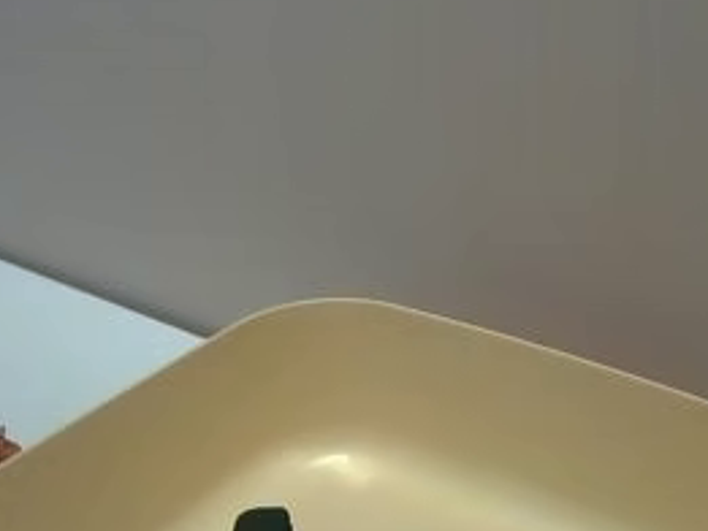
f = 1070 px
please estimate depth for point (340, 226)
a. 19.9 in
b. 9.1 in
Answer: a. 19.9 in
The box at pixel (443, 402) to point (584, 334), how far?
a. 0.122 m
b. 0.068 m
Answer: b. 0.068 m
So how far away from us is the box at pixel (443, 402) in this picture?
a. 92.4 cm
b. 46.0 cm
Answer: b. 46.0 cm
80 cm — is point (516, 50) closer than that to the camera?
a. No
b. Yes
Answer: b. Yes
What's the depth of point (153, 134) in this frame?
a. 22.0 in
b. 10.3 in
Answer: a. 22.0 in
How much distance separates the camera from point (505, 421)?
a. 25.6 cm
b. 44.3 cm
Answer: b. 44.3 cm
